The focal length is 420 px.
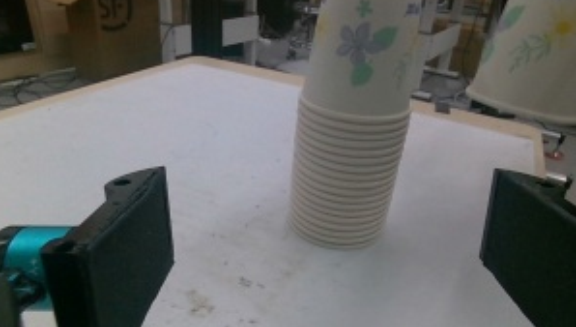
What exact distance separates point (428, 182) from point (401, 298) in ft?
0.53

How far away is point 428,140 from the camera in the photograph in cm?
47.6

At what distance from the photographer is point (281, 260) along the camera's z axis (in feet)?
0.88

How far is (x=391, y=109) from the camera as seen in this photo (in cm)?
24.5

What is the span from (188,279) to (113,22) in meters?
2.47

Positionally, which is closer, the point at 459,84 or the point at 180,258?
the point at 180,258

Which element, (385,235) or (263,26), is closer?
(385,235)

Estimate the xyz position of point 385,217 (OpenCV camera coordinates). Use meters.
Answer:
(0.068, 0.038, 0.289)

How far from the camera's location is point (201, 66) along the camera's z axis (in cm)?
67.8

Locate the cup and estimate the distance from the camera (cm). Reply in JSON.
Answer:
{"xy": [549, 35], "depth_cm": 21.1}

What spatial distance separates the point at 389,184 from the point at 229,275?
0.384 ft

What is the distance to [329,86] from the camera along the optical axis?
24.4 cm

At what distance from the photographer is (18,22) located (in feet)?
7.79

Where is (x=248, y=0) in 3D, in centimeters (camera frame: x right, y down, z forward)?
(-27.4, -112.3, 297.6)

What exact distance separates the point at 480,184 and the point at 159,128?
1.053 feet

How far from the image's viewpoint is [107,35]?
237.2 cm

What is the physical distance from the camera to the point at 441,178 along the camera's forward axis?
38.9 centimetres

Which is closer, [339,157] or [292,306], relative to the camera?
[292,306]
